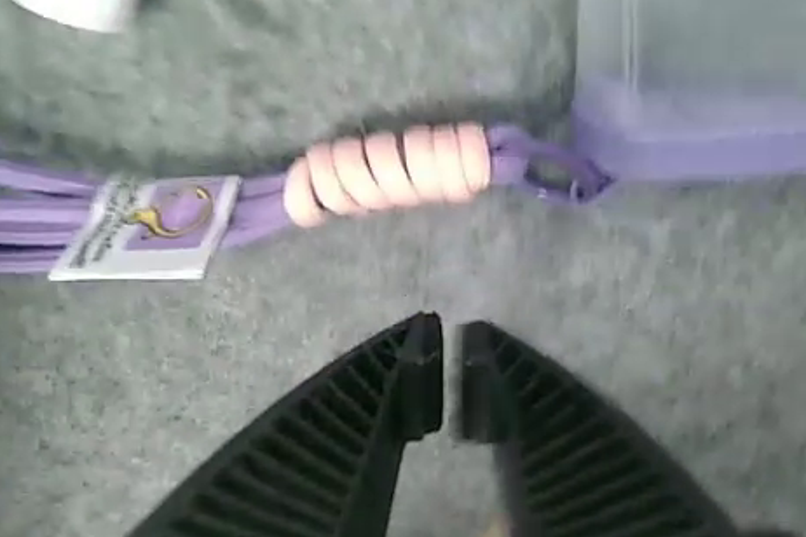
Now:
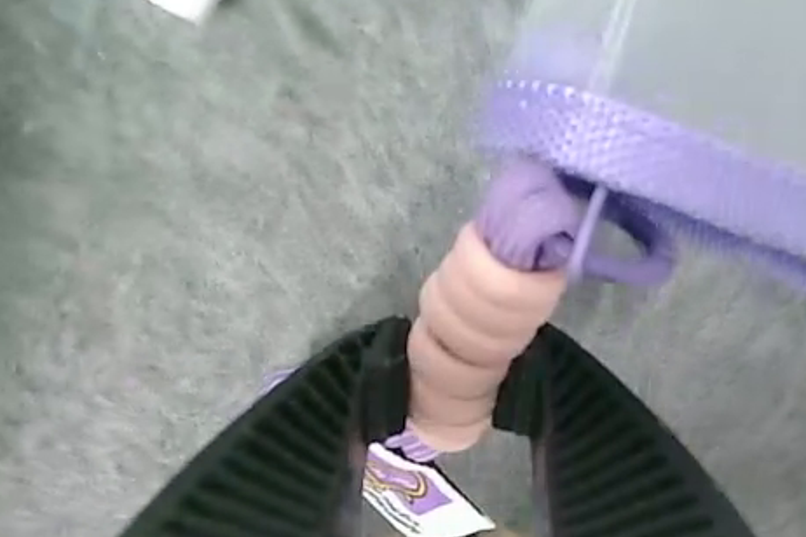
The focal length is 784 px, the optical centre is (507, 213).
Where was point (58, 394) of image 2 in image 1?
[91, 463]
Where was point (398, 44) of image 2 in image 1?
[348, 6]
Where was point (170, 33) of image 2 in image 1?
[101, 54]
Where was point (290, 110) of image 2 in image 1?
[248, 107]
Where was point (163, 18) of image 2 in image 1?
[89, 38]
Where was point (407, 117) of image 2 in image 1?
[379, 88]
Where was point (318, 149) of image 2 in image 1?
[290, 146]
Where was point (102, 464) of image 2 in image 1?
hidden
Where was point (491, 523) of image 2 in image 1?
hidden
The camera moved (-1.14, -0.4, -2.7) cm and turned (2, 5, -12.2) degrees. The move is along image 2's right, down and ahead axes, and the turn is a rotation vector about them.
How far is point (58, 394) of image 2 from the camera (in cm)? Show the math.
Same point in image 1: (91, 463)
Lens distortion: small
Without the rotation = (91, 463) rotated by (-2, -5, 12.2) degrees = (-56, 400)
Disparity in x = -56 - 58 = -114 px
Pixels from centre = -56 - 507 = -563 px
Depth = (focal length × move right - pixels from centre × move ahead) / disparity = (784 × (-1.14) - (-563) × (-2.7)) / (-114) = (-893.76 - 1520.1) / (-114) = -2413.86 / (-114) = 21.2 cm
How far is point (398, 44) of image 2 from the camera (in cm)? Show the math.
Same point in image 1: (348, 6)
Lens distortion: small
Without the rotation = (348, 6) rotated by (-2, -5, 12.2) degrees = (323, -5)
Disparity in x = 323 - 398 = -75 px
Pixels from centre = 323 - 507 = -184 px
Depth = (focal length × move right - pixels from centre × move ahead) / disparity = (784 × (-1.14) - (-184) × (-2.7)) / (-75) = (-893.76 - 496.8) / (-75) = -1390.56 / (-75) = 18.5 cm
